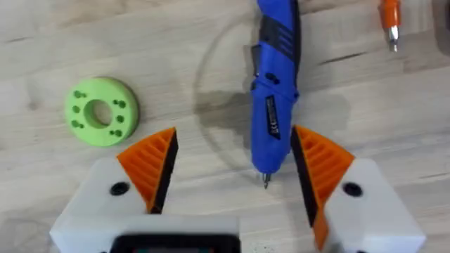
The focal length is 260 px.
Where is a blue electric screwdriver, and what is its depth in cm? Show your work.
Pixel: (273, 83)
Edge pixels: (251, 91), (298, 93)
Size in the image = √((298 − 251)² + (93 − 91)²) = 47 px
Physical size ≈ 5.3 cm
Distance = focal length × physical size ÷ size in the image = 260 × 5.3 ÷ 47 = 29.3 cm
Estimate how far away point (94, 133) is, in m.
0.332
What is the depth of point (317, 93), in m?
0.321
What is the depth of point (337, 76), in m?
0.315
